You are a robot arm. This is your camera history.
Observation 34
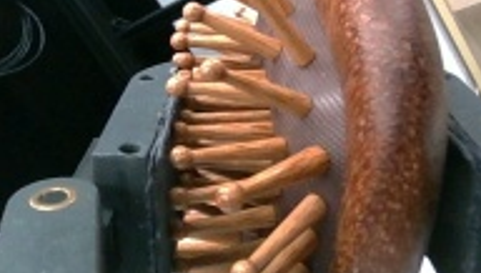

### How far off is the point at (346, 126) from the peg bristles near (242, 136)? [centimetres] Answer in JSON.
{"result_cm": 2.4}

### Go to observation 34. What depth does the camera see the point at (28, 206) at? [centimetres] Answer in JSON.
{"result_cm": 7.4}

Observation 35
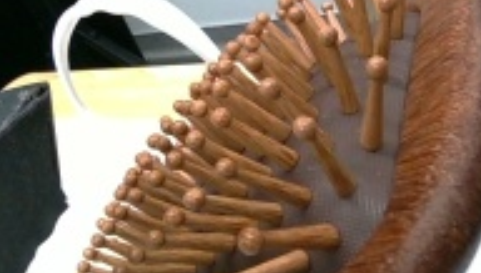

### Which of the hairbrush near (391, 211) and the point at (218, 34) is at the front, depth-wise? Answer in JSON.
{"result": "hairbrush near (391, 211)"}

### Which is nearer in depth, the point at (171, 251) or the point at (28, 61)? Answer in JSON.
{"result": "point at (171, 251)"}

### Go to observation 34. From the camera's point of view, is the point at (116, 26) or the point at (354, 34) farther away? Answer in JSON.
{"result": "point at (116, 26)"}

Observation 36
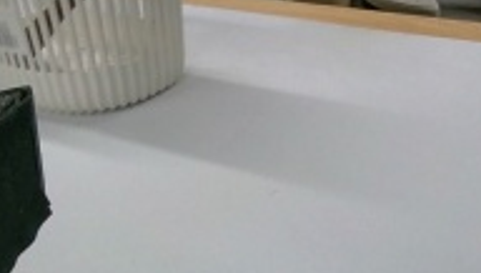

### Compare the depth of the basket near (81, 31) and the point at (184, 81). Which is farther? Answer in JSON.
{"result": "point at (184, 81)"}

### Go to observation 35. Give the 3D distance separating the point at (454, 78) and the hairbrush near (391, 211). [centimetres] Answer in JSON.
{"result_cm": 2.2}

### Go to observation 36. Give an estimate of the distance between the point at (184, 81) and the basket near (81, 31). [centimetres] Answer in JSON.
{"result_cm": 8.9}

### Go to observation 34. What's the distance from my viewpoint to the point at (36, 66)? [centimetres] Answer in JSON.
{"result_cm": 140.9}

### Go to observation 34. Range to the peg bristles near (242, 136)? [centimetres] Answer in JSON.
{"result_cm": 9.4}

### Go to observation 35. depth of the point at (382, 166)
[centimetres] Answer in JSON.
{"result_cm": 6.9}

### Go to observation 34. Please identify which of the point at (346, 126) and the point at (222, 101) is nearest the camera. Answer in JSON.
{"result": "point at (346, 126)"}

